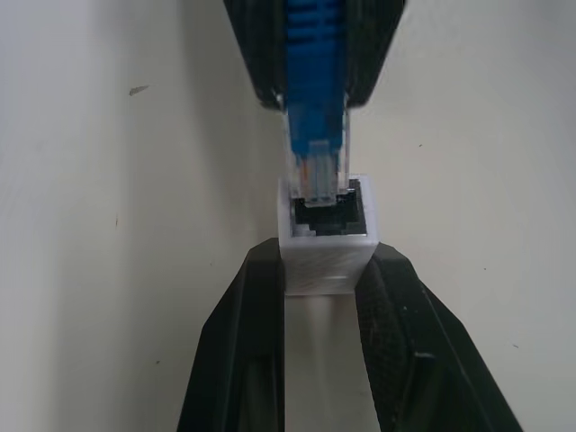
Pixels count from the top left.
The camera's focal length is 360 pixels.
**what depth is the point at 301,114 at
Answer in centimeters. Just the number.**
6.1

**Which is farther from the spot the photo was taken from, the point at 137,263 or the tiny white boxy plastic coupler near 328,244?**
point at 137,263

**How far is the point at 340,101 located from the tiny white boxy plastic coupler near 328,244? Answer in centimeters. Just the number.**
2.9

